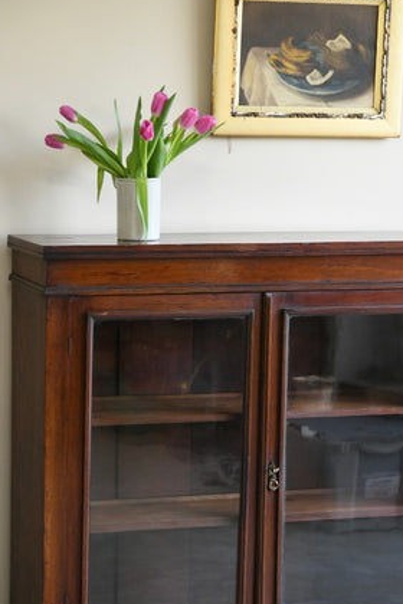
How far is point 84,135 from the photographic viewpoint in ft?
11.8

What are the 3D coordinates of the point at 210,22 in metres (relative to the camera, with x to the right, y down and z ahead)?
(0.03, -0.80, 3.73)

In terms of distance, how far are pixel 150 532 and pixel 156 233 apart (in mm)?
795

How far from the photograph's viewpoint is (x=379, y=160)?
12.9 ft

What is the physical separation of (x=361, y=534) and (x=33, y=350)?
104 centimetres

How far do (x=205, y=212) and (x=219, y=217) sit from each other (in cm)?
5

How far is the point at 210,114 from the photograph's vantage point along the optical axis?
3754 mm

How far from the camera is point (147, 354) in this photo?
342 cm

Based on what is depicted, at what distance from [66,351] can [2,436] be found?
0.49 m

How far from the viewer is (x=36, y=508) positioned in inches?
136

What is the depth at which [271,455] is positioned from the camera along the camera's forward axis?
11.6ft

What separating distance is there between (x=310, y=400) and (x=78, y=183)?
0.89 meters

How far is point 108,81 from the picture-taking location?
3684mm

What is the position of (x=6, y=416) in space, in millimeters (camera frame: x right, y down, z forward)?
(-548, 322, 3698)

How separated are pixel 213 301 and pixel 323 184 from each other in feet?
2.20

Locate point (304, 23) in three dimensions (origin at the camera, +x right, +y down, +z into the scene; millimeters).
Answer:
(296, -800, 3763)

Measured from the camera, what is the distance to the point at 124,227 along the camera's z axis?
3.45 m

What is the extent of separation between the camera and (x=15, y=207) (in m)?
3.65
